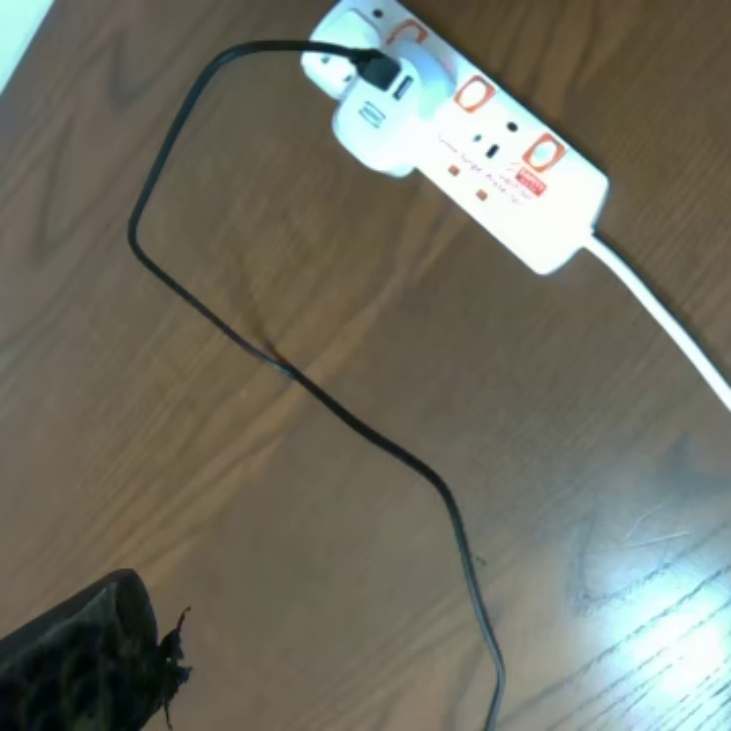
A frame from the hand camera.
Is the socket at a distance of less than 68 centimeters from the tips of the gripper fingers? yes
